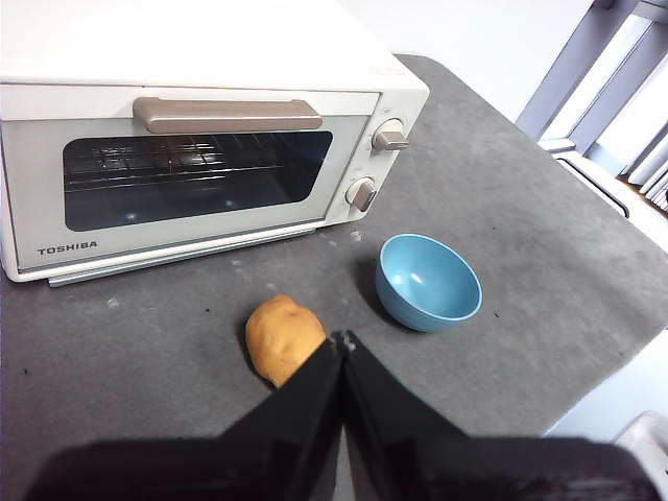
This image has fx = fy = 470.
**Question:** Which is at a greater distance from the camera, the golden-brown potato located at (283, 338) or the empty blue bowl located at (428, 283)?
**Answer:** That would be the empty blue bowl.

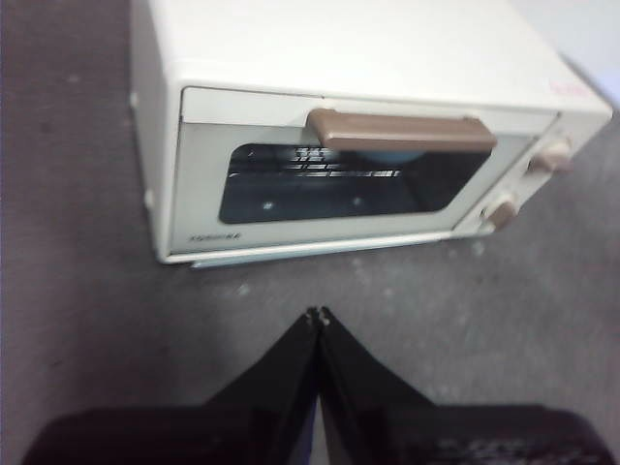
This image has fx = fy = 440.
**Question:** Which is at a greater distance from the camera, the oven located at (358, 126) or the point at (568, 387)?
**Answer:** That would be the point at (568, 387).

